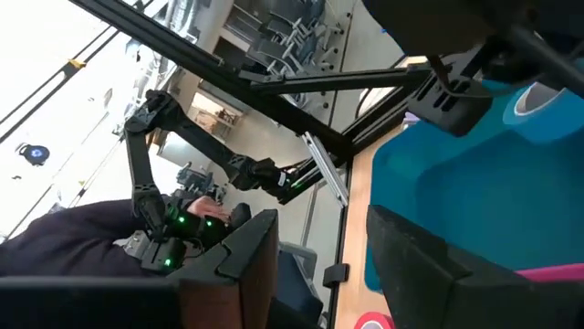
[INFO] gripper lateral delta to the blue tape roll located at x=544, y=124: 21.5 centimeters to the right
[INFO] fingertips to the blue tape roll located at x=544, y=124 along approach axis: 16.5 centimeters
